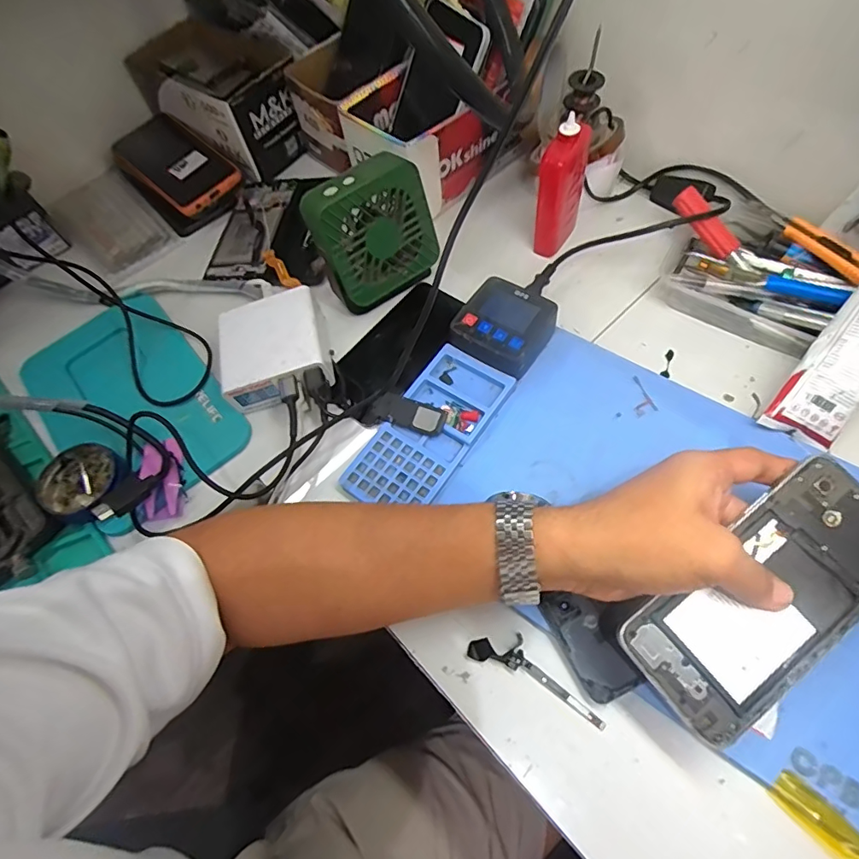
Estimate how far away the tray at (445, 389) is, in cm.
38.9
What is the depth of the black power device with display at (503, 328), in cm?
41.2
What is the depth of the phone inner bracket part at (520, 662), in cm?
31.6
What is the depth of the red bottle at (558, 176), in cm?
43.2
